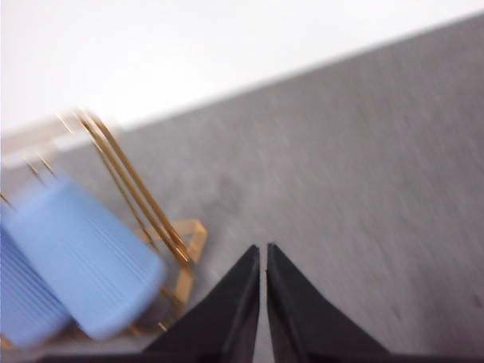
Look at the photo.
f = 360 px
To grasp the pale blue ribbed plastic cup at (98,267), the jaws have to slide left.
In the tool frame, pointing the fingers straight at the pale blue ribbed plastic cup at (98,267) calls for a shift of 5 inches left and 4 inches down.
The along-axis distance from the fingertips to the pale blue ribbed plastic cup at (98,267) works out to 5 inches.
